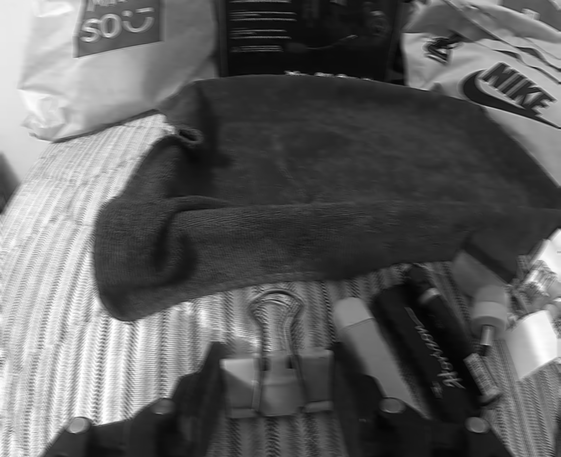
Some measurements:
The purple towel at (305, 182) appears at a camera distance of 19 cm.
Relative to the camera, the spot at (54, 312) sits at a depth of 13 cm.
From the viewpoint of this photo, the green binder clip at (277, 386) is 10 cm away.
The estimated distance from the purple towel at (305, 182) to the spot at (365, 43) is 25 cm.
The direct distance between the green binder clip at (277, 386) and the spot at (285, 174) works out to 14 cm.
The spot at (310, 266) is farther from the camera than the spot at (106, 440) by 9 cm.
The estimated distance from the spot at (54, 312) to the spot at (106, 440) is 11 cm.
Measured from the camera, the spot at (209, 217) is 12 cm away.
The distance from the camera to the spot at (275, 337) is 13 cm.
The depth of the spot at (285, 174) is 20 cm.
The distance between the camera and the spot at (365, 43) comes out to 31 cm.
